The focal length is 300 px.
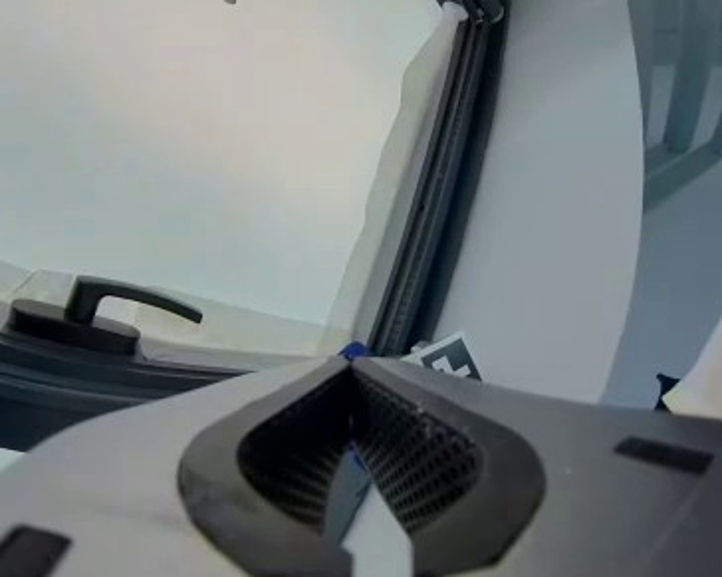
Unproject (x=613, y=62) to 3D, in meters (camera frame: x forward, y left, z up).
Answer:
(0.322, -0.439, 0.344)

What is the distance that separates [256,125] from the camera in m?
0.293

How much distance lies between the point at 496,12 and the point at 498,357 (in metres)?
0.664

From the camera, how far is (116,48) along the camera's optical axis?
16.5 centimetres

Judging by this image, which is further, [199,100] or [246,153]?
[246,153]

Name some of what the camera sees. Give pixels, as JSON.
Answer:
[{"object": "dark window handle", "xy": [86, 302]}]

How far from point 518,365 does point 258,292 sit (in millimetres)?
359

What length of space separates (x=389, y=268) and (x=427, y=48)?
1.364ft

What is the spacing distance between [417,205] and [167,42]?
40.9 cm

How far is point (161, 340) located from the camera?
299mm

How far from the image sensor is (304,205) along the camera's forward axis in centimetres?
37.5

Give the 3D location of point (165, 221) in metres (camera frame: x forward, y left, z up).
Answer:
(0.263, 0.197, 0.059)

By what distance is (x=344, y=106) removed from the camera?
366 mm

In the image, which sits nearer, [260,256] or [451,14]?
[260,256]

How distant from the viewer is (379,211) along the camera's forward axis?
47.8cm

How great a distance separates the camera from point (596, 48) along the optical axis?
0.338 m

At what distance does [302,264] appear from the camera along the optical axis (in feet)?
1.324

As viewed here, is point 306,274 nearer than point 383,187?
Yes
